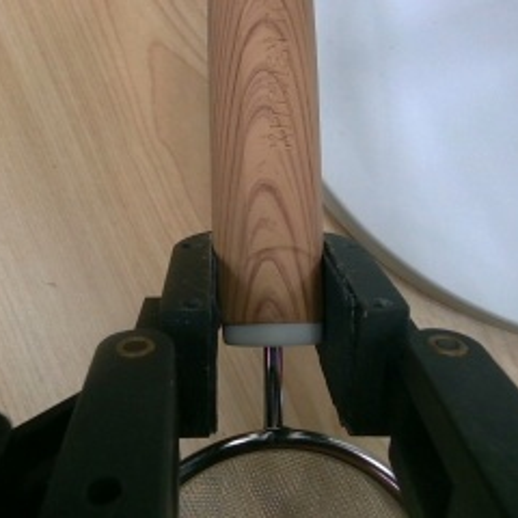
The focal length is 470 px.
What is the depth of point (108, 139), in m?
0.154
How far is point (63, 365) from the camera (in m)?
0.146
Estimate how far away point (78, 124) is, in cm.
15.6
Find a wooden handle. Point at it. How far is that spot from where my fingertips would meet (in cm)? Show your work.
Where the fingertips would meet: pixel (275, 286), depth ≈ 11.2 cm
Wooden handle: pixel (266, 162), depth ≈ 9.4 cm
Ahead = object depth - fingertip depth = 9.4 - 11.2 = -1.8 cm
Right of the fingertips ≈ -0.3 cm
Down from the fingertips ≈ -2.6 cm
Straight-line distance = √(ahead² + right² + down²) = √((-1.8)² + (-0.3)² + (-2.6)²) = 3.2 cm
